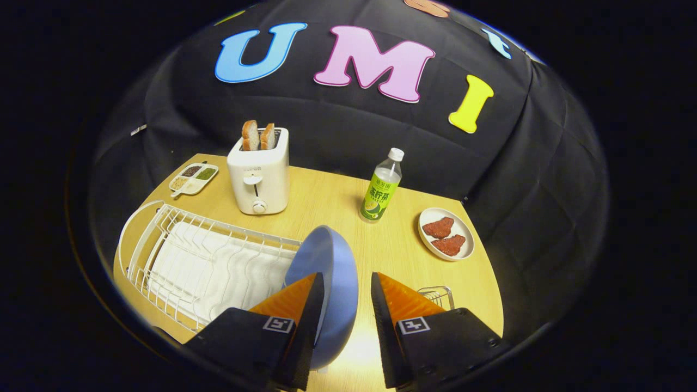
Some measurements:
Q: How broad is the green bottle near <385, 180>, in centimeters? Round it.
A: 5 cm.
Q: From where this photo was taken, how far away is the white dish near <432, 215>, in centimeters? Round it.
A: 48 cm.
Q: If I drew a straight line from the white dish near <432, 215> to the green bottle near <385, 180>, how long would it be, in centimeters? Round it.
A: 24 cm.
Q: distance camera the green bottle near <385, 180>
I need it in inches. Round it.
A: 13 in.
